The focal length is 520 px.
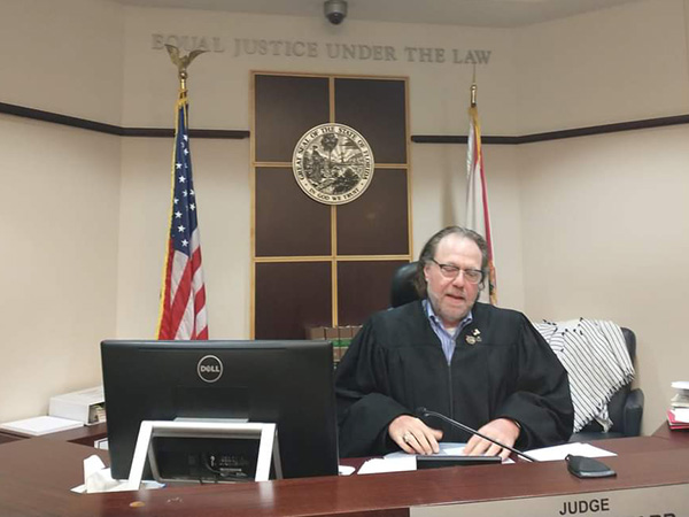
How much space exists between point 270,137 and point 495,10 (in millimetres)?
1720

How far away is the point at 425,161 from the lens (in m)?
3.65

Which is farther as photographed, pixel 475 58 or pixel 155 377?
pixel 475 58

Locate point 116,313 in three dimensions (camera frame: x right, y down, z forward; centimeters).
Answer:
(-142, 34, 326)

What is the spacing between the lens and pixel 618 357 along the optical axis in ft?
9.89

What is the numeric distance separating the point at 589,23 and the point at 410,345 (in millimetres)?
2905

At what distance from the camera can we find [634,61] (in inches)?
133

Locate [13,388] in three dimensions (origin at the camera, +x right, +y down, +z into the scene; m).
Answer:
(-1.72, 0.68, 2.72)

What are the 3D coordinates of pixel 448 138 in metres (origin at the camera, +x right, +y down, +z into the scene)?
(0.73, -0.84, 3.65)

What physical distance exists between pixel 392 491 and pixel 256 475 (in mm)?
298

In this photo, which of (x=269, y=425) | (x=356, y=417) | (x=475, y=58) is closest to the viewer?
(x=269, y=425)

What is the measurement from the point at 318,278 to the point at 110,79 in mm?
1814

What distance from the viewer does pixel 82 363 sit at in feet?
10.1

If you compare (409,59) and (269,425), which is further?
(409,59)

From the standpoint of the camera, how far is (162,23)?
3.39 metres

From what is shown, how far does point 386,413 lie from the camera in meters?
1.60

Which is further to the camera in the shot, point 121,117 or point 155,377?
point 121,117

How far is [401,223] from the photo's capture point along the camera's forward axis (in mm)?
3564

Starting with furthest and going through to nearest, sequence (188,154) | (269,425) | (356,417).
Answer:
1. (188,154)
2. (356,417)
3. (269,425)

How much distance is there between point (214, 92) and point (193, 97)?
5.4 inches

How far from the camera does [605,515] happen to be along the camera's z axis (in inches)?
30.3

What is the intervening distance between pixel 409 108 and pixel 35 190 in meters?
2.37

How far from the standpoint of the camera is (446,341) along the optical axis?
1.83 meters
